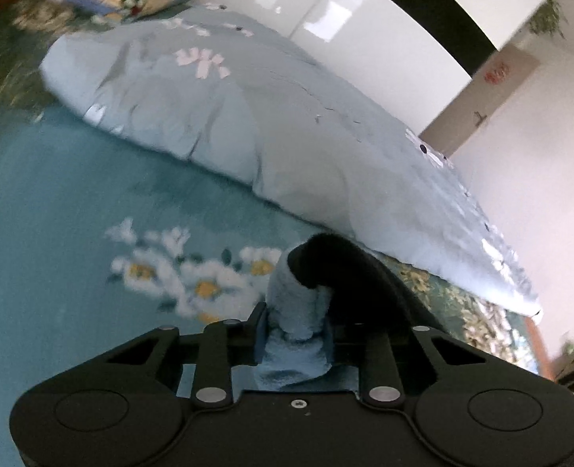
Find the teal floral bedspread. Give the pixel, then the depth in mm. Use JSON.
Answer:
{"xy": [57, 218], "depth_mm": 220}

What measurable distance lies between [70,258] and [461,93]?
3.58m

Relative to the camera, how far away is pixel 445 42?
127.9 centimetres

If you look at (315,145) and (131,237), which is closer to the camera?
(131,237)

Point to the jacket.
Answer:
(295,316)

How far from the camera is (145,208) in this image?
29.0cm

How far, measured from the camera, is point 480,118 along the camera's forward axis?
2.38 m

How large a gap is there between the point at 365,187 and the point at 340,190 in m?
0.06

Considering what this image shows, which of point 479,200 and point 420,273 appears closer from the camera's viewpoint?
point 420,273

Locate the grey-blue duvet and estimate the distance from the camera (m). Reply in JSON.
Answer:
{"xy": [255, 122], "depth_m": 0.363}

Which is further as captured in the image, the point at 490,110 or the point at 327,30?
the point at 490,110

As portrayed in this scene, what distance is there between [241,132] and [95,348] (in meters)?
0.29

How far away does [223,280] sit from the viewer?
29.2 centimetres

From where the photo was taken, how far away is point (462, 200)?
0.96m

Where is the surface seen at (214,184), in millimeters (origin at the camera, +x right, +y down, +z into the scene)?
(-93, -62, 370)

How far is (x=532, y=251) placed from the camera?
165.2 cm

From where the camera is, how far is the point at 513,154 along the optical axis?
199.3cm

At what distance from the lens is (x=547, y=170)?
5.429 feet

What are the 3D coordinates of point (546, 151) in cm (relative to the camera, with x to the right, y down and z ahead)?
(214.5, -69.6, 167.6)

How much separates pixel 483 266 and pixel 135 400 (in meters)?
0.80
